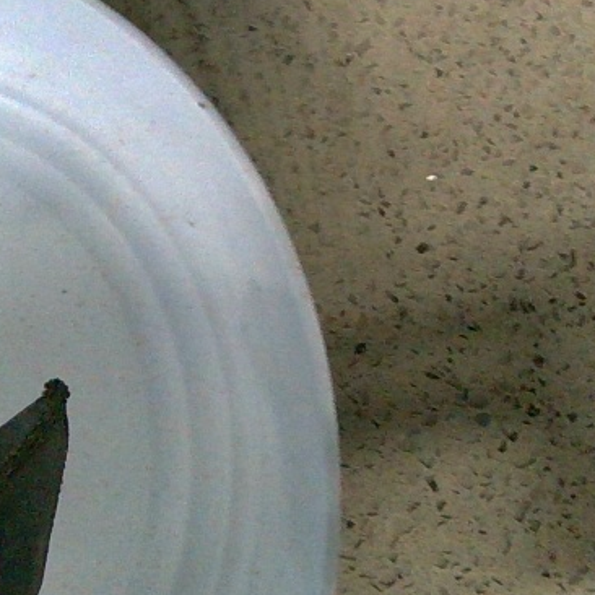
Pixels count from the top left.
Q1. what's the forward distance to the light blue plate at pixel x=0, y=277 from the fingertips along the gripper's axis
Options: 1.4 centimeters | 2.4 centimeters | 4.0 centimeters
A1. 4.0 centimeters

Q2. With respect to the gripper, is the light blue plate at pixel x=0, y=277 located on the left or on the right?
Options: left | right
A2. left

